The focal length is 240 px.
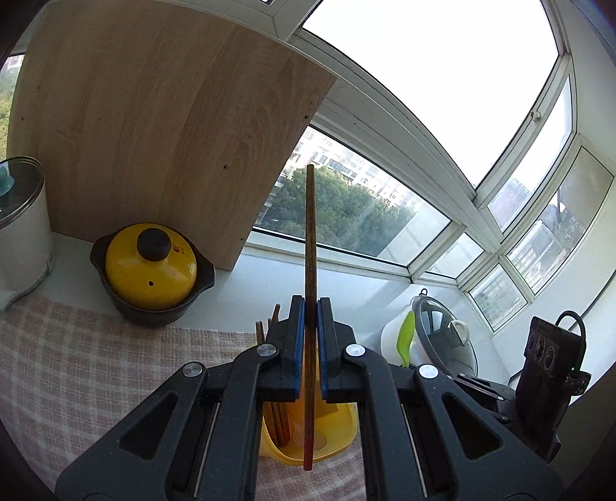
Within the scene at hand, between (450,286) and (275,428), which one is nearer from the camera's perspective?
(275,428)

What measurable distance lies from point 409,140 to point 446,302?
96.6cm

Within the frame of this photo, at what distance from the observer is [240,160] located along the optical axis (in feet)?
1.104

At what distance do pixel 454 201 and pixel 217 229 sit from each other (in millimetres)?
677

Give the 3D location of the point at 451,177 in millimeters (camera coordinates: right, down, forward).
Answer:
(394, -181, 554)

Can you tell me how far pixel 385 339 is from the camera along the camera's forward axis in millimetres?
496

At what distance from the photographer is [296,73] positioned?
275 mm

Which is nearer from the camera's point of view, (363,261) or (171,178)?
(171,178)

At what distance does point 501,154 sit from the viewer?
66.6cm

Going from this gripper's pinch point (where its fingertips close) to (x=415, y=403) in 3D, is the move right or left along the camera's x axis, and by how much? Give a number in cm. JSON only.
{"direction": "right", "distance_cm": 3.5}

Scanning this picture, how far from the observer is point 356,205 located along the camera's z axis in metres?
0.632

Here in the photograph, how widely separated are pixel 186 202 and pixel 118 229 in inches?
5.67

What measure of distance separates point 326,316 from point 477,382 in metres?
0.202

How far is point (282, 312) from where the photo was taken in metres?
0.471

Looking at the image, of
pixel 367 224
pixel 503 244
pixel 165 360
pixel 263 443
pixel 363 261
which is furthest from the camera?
pixel 503 244

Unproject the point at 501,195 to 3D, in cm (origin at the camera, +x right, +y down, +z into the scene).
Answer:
(92.5, -23.0, 84.9)

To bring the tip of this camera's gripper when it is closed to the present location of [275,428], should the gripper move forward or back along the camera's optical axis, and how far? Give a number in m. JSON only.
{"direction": "forward", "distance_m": 0.109}

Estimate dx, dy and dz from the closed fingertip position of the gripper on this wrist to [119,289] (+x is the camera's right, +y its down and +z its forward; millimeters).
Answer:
(-240, 23, 96)

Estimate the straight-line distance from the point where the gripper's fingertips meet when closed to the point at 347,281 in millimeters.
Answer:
572

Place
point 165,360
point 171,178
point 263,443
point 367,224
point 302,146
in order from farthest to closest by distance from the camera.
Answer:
point 367,224
point 302,146
point 171,178
point 165,360
point 263,443

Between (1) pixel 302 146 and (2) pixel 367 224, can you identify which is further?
(2) pixel 367 224

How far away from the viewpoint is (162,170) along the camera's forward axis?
0.295 metres

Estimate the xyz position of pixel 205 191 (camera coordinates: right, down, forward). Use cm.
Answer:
(-16.3, -8.2, 34.5)

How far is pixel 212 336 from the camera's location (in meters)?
0.339

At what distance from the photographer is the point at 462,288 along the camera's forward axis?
4.492 feet

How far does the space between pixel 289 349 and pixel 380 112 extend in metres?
0.426

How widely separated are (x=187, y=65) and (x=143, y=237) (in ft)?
0.772
